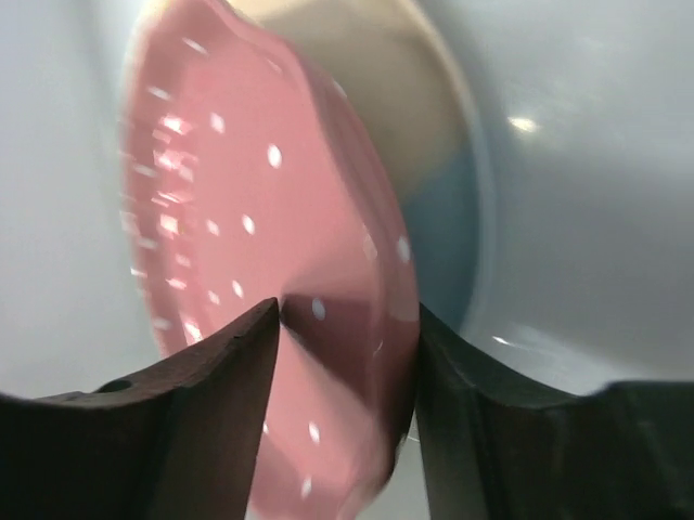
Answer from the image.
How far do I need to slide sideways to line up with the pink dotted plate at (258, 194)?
Left: 2.9 cm.
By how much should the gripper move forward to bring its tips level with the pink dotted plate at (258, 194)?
About 3.0 cm.
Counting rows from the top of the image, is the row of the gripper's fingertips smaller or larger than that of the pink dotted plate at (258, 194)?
Larger.
